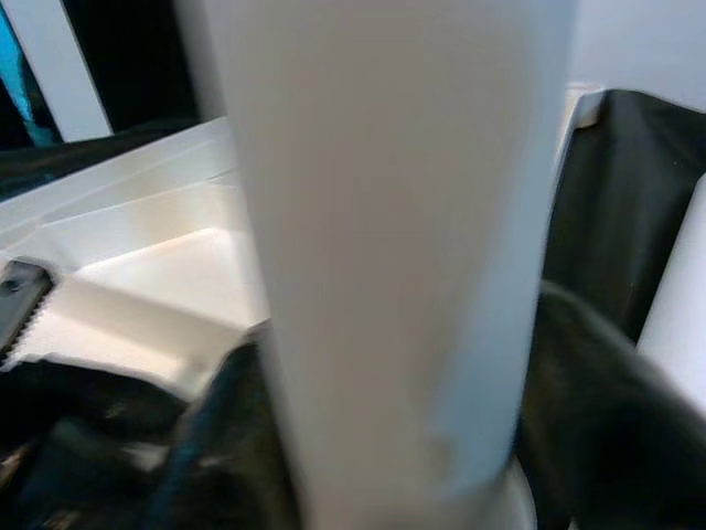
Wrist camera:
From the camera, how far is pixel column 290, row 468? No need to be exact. approximately 6 centimetres
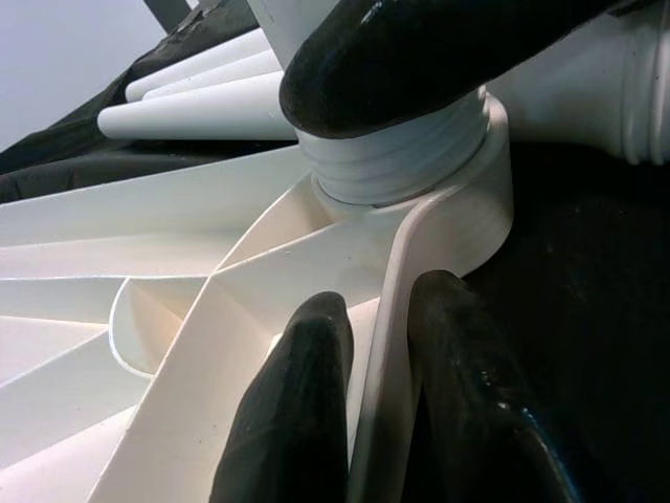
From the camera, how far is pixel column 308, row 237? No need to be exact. approximately 13 centimetres
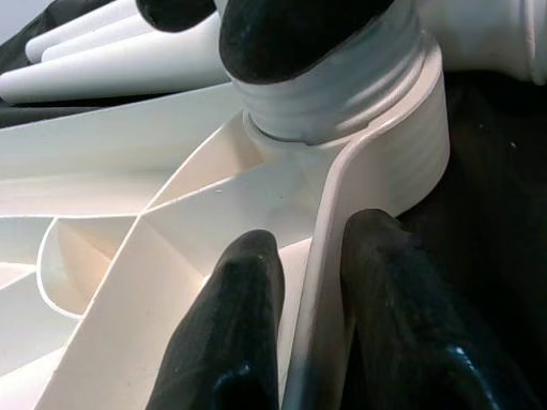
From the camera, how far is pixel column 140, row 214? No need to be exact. approximately 14 centimetres
